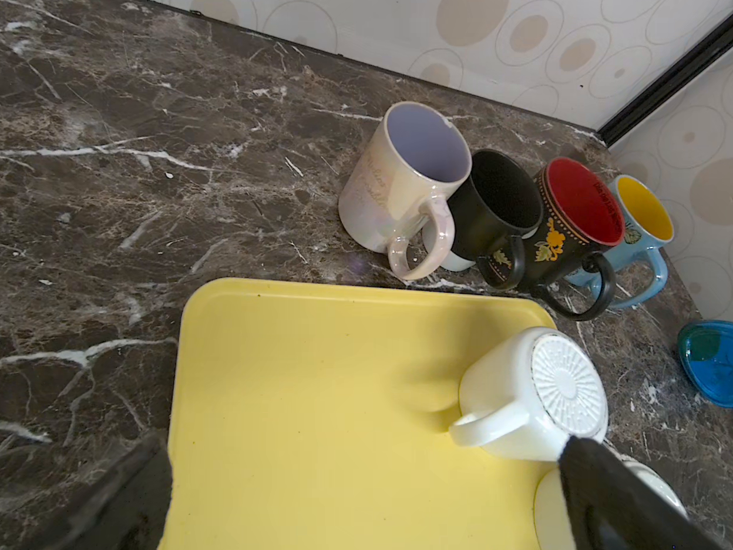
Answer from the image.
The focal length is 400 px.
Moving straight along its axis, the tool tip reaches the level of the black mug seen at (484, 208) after 26.4 cm.
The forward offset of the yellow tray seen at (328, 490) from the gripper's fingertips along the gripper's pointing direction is 11.5 cm.
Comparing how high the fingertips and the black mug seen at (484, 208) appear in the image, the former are lower.
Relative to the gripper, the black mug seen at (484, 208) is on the right.
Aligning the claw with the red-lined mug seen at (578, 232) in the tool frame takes 20.6 cm right and 7.6 cm down.
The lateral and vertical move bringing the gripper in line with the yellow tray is 2.6 cm left and 18.7 cm down.
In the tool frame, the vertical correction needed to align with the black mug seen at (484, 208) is 4.6 cm down.
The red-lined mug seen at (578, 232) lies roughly 35.3 cm from the fingertips.
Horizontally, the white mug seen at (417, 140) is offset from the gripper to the right.
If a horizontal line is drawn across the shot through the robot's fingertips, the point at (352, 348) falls above it.
